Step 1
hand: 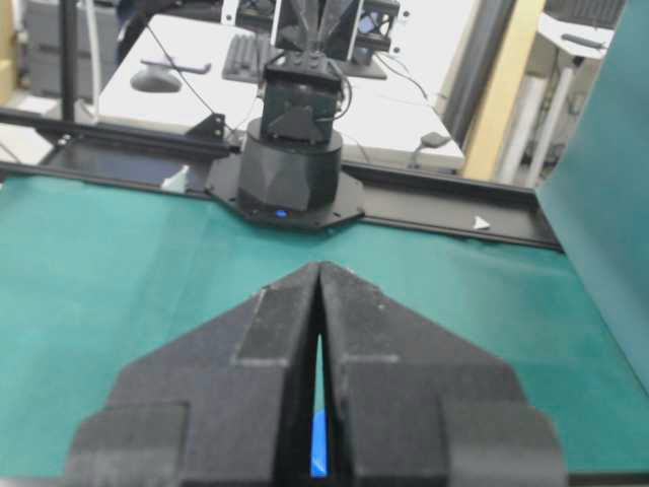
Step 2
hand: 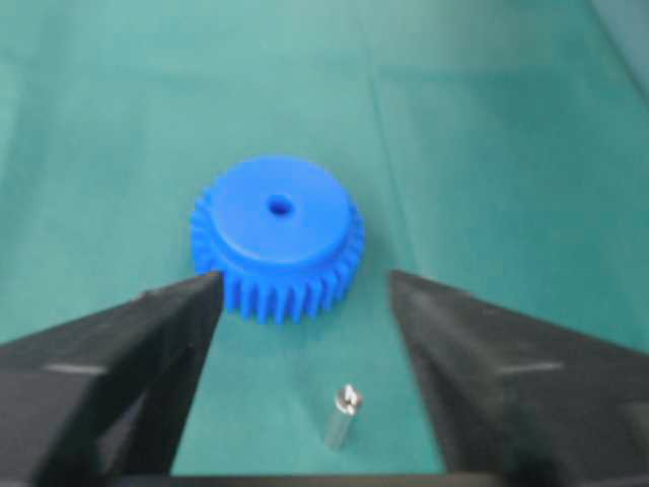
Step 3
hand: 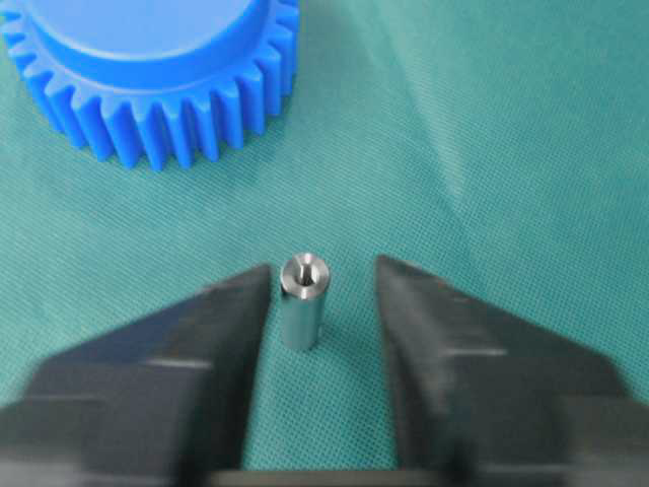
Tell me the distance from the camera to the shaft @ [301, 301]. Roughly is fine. Around 147 mm
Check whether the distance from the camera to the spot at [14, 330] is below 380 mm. Yes
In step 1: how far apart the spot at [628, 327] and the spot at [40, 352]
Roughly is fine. Around 489 mm
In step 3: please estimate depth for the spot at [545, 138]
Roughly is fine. Around 213 mm
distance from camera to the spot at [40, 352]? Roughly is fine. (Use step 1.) Around 480 mm
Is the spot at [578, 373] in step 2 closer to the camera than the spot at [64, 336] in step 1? Yes
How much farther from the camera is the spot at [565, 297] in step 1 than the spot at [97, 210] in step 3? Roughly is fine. 492 mm
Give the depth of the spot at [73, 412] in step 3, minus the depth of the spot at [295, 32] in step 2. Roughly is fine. -380 mm
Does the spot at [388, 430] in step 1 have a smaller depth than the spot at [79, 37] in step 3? Yes
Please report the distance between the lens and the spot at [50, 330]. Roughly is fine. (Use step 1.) Around 502 mm
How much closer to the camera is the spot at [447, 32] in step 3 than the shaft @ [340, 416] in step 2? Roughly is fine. 36 mm
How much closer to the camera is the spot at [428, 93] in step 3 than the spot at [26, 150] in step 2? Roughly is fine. 154 mm
